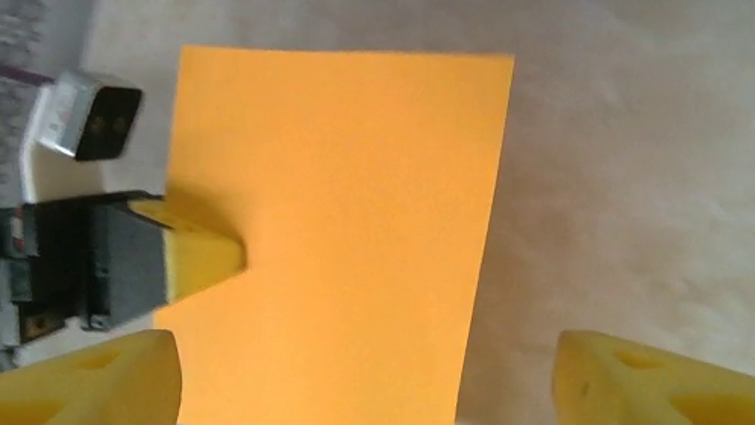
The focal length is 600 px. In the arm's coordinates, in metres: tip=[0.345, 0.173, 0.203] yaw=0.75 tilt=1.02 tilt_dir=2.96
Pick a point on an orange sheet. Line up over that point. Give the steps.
Orange sheet: pixel (349, 166)
Spot straight below the gripper: (711, 334)
Gap right in the image ~ -0.106 m
Gap up in the image ~ 0.069 m
Image right, in the arm's axes = (cos(yaw), sin(yaw)) = (cos(0.75), sin(0.75)) = (0.732, 0.682)
Image up, in the arm's axes = (-sin(yaw), cos(yaw)) = (-0.682, 0.732)
Move = gap right * image right + gap up * image up = -0.106 * (0.732, 0.682) + 0.069 * (-0.682, 0.732) = (-0.125, -0.022) m
Target = tip + move = (0.345, 0.173) + (-0.125, -0.022) = (0.220, 0.151) m
Distance to move = sqrt((-0.125)**2 + (-0.022)**2) = 0.127 m
Lined up before the move (within 0.02 m)? 0.127 >= 0.02, so no
